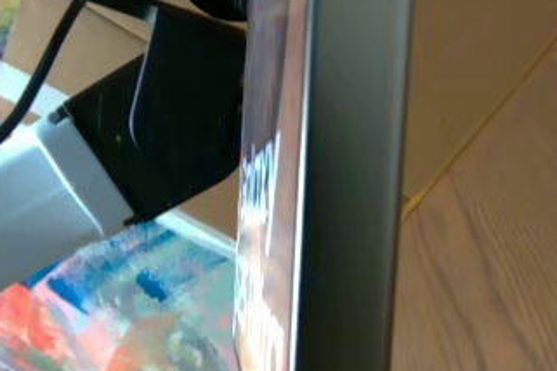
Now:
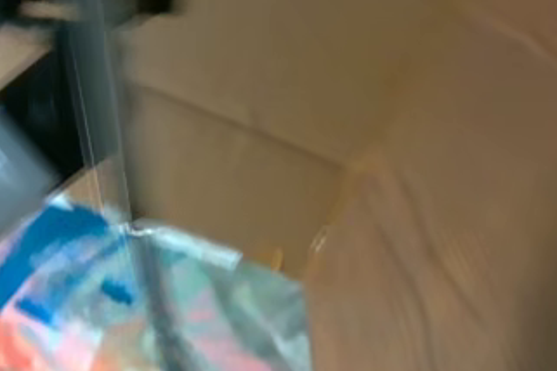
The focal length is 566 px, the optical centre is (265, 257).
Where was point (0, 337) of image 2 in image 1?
[28, 311]
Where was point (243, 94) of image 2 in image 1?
hidden
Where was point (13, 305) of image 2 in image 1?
[46, 282]
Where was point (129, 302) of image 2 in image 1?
[162, 298]
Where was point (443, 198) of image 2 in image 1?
[518, 248]
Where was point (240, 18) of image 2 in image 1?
hidden
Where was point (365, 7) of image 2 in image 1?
[456, 39]
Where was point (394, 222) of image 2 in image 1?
[457, 263]
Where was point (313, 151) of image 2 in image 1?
hidden
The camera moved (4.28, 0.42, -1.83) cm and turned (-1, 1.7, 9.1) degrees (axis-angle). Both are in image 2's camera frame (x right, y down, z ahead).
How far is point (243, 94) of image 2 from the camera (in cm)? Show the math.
Same point in image 1: hidden, so can't triangulate
Depth by eye ~ 77.6 cm
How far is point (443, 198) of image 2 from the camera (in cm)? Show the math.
Same point in image 1: (518, 248)
Lens distortion: small
Corrected for the turn = (518, 248) rotated by (1, -1.7, -9.1) degrees = (493, 200)
Parallax in x = 493 - 443 = 50 px
Pixels from centre = 493 - 265 = 228 px
Depth = (focal length * move right - pixels from centre * move ahead) / parallax = (566 * 4.28 - 228 * (-1.83)) / 50 = (2422.48 - (-417.24)) / 50 = 2839.72 / 50 = 56.8 cm
